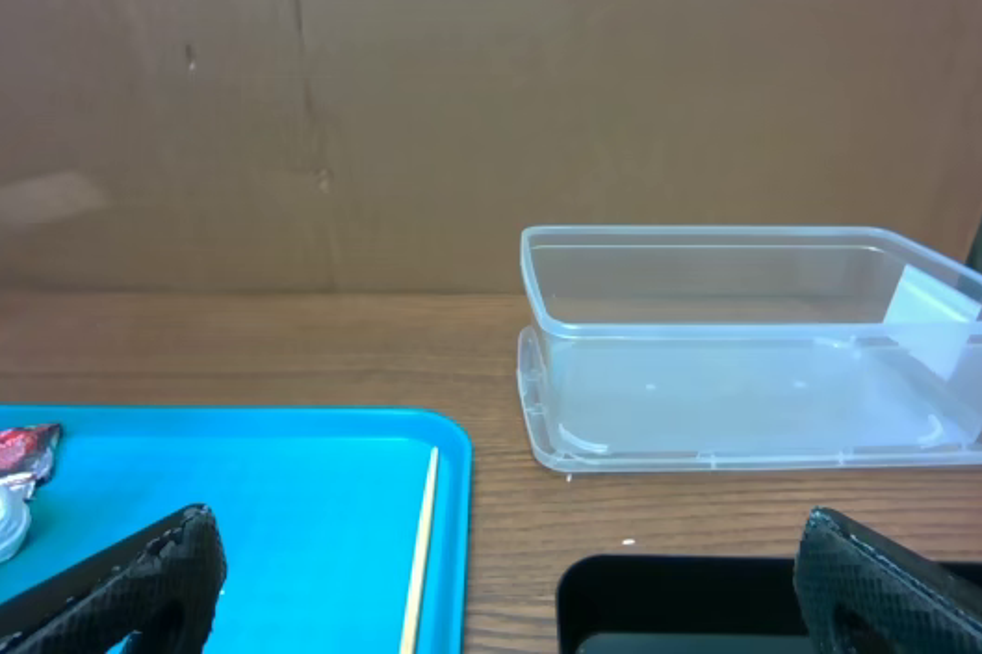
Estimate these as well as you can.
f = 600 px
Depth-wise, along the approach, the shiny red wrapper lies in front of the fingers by 219 mm.
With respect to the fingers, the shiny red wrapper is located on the left.
